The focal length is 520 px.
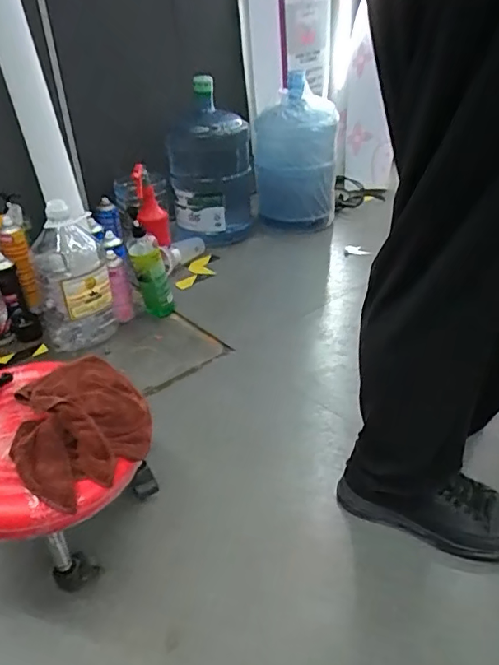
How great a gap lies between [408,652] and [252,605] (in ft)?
0.674

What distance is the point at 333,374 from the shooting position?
3.777 ft

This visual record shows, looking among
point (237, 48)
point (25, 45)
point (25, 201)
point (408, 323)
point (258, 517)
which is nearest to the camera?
point (408, 323)

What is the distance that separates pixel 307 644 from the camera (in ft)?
2.178

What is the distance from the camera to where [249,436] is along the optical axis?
39.77 inches

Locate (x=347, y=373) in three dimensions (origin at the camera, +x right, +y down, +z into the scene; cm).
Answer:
(21.4, 8.9, 114.8)

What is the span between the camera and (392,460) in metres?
0.750

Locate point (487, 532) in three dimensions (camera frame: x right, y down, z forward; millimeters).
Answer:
(336, 283, 738)

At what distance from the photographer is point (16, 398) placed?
0.804 meters

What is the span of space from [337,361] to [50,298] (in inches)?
28.07

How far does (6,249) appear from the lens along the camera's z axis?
4.210ft

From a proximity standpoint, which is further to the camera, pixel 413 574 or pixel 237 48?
pixel 237 48

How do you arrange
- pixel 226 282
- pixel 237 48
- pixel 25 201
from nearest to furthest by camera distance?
pixel 25 201
pixel 226 282
pixel 237 48

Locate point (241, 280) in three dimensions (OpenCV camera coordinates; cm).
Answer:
(-2.3, -15.6, 156.5)

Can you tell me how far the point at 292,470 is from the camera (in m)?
0.923

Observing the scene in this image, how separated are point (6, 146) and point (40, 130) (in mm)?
103

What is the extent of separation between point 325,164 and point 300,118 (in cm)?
15.8

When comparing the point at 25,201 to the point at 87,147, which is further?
the point at 87,147

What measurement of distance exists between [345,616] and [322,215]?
131.3cm

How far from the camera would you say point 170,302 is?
1.378 m

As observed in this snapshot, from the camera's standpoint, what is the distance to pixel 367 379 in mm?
686

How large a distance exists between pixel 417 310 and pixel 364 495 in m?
0.349

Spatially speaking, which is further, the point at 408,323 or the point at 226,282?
the point at 226,282
